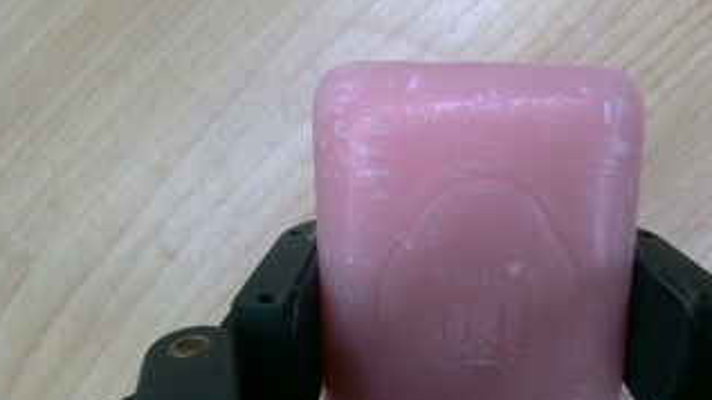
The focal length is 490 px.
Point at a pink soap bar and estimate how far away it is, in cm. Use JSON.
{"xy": [479, 153], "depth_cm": 7.0}
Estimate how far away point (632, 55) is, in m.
0.13
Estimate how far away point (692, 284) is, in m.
0.07
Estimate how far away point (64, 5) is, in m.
0.13
